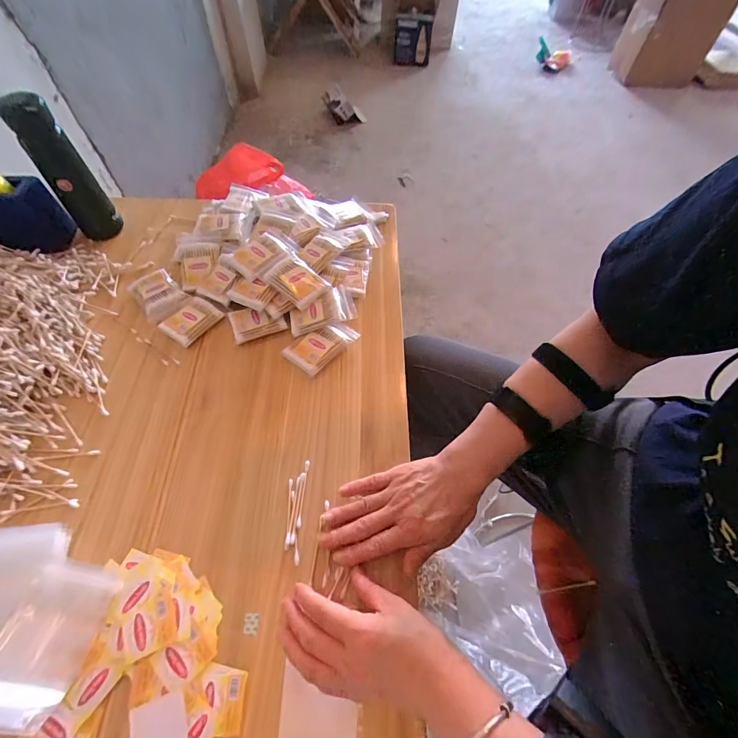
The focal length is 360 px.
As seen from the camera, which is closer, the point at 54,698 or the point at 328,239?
the point at 54,698

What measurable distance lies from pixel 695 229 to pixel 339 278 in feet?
1.419

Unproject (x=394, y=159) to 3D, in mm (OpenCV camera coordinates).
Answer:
(124, -1033, 1773)

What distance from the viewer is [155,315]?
0.542m

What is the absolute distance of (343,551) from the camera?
37.1cm

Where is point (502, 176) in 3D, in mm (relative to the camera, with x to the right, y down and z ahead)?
(675, -972, 1818)

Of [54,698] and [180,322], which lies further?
[180,322]

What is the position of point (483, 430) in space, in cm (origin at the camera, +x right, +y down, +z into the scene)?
(12.0, 6.5, 37.8)

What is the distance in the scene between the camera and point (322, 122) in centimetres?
198.8

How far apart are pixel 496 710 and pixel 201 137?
2.157 meters

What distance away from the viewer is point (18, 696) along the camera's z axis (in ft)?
0.986

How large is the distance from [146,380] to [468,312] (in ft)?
3.702

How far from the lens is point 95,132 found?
43.35 inches

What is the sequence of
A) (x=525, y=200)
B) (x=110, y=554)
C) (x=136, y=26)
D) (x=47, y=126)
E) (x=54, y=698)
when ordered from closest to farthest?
(x=54, y=698) < (x=110, y=554) < (x=47, y=126) < (x=136, y=26) < (x=525, y=200)

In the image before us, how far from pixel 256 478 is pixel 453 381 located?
29.9cm

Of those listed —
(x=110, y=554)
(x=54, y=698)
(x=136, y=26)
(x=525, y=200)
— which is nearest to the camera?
(x=54, y=698)

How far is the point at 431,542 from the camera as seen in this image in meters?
0.368

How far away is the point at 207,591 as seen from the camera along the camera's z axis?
0.362 metres

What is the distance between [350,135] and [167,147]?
38.33 inches

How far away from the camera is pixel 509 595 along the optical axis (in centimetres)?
75.8

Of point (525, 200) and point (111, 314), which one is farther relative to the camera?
point (525, 200)

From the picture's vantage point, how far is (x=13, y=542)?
1.146 feet

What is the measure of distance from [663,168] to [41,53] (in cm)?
233.1
